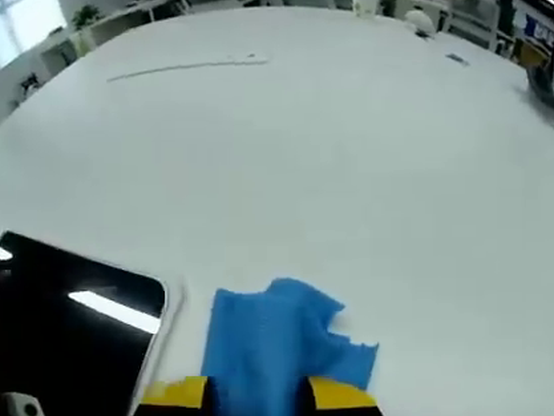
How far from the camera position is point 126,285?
14.7cm

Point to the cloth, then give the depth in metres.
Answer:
(270, 352), 0.099 metres

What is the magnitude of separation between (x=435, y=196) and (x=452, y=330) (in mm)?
104

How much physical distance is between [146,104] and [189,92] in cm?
5.7

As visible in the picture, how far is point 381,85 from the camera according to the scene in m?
0.319

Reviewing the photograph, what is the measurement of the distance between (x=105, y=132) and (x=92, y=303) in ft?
0.753

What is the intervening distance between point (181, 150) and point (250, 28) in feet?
1.577

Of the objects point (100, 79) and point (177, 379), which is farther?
point (100, 79)

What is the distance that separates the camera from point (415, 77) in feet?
1.151

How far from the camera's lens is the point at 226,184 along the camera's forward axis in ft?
0.675

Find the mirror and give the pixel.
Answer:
(56, 328)

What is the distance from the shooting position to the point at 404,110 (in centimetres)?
27.8

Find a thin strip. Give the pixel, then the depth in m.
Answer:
(189, 67), 0.395 m

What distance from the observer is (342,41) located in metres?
0.456

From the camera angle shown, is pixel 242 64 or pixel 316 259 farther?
pixel 242 64

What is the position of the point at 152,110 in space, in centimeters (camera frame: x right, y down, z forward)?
(-14.5, -12.2, 30.0)

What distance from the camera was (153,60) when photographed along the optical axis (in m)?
0.457

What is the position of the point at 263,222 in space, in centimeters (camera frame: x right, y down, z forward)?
(-0.8, 0.9, 18.1)

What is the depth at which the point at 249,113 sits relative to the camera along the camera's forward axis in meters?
0.272

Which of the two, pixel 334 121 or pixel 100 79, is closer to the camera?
pixel 334 121
